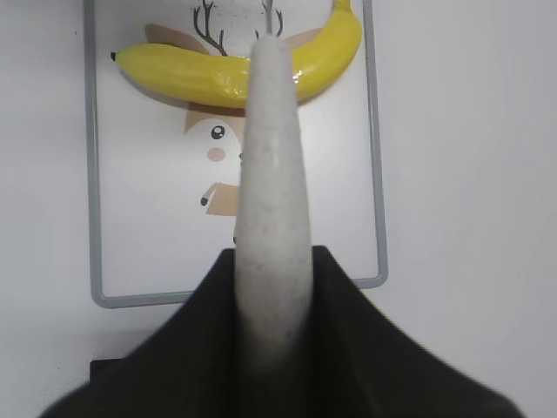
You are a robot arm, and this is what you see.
How wide does the pale speckled handle measure (inches)?
Answer:
0.7
Longest visible extent of the pale speckled handle (inches)?
Answer:
3.3
